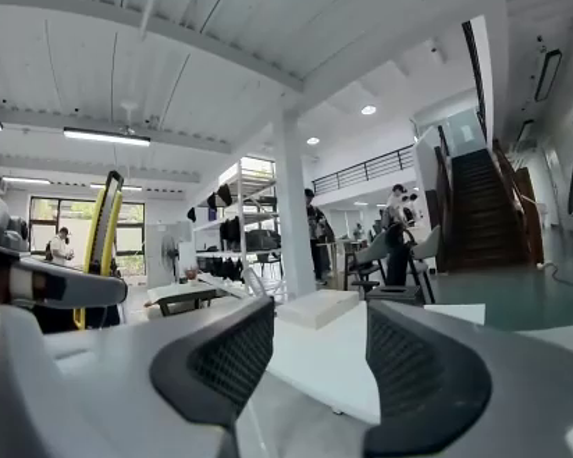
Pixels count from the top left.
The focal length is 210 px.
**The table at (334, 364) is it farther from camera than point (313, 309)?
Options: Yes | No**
No

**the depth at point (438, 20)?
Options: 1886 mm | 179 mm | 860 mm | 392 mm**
860 mm

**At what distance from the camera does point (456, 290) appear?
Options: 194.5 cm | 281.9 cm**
194.5 cm

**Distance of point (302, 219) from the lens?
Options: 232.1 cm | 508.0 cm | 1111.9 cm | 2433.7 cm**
232.1 cm

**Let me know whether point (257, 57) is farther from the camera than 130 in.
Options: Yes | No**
No

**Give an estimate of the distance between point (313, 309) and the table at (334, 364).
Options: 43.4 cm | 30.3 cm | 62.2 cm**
30.3 cm

